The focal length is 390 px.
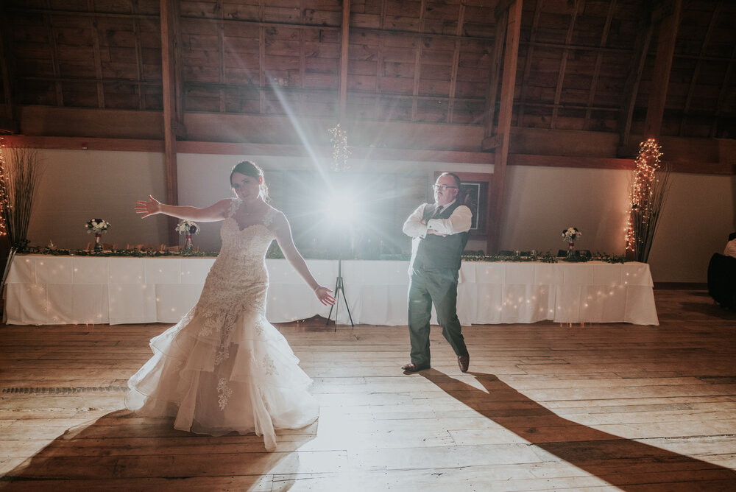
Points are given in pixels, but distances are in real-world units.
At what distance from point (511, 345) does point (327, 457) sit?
274 cm

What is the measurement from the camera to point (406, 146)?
24.2 ft

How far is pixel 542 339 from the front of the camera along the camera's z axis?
177 inches

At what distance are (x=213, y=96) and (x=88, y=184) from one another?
8.40 ft

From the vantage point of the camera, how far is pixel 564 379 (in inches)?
135

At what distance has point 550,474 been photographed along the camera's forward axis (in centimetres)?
213

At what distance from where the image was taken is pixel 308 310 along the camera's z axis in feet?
15.8

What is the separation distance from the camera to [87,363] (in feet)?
11.2

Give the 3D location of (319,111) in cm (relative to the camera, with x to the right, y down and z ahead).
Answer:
(-88, -245, 718)

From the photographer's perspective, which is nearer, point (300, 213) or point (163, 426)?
point (163, 426)

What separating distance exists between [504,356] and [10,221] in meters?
6.75

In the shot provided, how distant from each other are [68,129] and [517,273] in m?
7.60

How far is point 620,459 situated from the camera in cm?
228

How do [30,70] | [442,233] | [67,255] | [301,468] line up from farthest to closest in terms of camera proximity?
[30,70], [67,255], [442,233], [301,468]

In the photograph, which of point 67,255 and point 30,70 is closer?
point 67,255

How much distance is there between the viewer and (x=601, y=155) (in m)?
7.81

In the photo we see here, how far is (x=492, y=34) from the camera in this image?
691 centimetres

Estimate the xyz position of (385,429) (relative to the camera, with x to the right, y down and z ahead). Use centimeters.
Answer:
(11, 117, 253)

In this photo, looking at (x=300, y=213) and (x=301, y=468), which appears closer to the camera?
(x=301, y=468)

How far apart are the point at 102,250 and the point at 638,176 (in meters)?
8.69

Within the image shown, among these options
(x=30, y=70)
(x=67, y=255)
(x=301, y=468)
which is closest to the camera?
(x=301, y=468)

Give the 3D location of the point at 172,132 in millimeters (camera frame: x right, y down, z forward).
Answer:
(-3164, -1841, 6371)

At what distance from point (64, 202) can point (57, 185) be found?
0.30m
